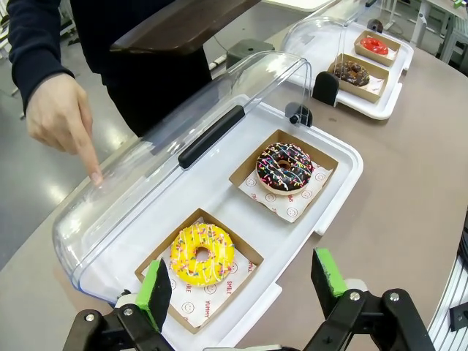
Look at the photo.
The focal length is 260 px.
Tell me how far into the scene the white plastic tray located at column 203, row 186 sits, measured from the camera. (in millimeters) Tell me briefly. About 461 mm from the camera.
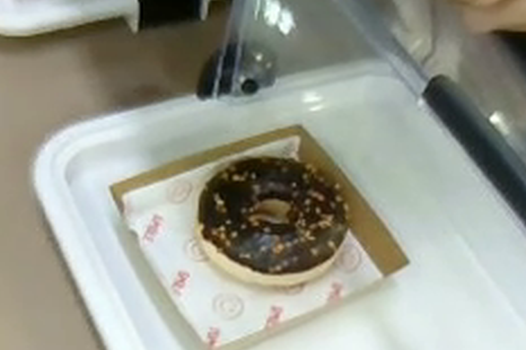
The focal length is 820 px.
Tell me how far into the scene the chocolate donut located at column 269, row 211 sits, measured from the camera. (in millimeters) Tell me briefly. About 497 mm from the camera.
